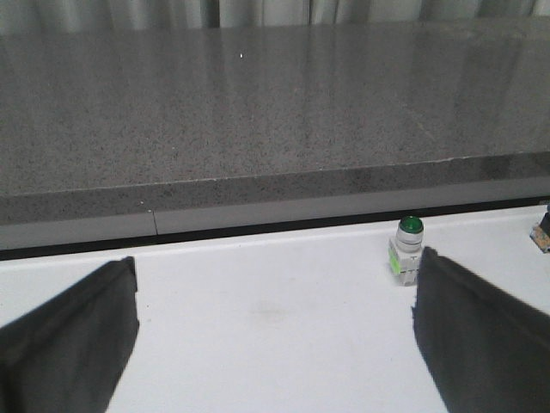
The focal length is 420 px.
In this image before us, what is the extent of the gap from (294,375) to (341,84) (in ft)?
1.606

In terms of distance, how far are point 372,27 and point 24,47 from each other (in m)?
0.775

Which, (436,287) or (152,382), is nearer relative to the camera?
(436,287)

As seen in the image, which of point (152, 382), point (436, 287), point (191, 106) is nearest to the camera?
point (436, 287)

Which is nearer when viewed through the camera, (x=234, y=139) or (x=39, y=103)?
(x=234, y=139)

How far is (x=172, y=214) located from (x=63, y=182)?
0.127 m

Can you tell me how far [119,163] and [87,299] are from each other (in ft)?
1.528

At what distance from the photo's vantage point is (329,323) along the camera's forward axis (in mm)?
442

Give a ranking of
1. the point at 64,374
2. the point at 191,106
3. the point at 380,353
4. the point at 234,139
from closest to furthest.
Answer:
1. the point at 64,374
2. the point at 380,353
3. the point at 234,139
4. the point at 191,106

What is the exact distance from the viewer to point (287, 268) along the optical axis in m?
0.507

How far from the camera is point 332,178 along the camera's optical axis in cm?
51.4

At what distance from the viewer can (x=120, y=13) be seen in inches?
39.38

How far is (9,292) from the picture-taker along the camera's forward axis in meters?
0.473

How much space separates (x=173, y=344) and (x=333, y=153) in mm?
290

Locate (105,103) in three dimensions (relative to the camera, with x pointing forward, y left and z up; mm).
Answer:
(659, 265, 130)

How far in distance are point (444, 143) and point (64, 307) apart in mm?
554

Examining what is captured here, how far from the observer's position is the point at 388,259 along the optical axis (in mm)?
520

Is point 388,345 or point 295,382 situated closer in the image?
point 295,382

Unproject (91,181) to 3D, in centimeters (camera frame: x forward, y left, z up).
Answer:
(48.6, 21.1, 0.6)

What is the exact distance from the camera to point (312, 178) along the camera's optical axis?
0.510 metres

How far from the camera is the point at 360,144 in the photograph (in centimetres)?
55.8

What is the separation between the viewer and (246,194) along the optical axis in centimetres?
50.9

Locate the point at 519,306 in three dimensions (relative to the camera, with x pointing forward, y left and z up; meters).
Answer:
(0.077, -0.044, -0.022)
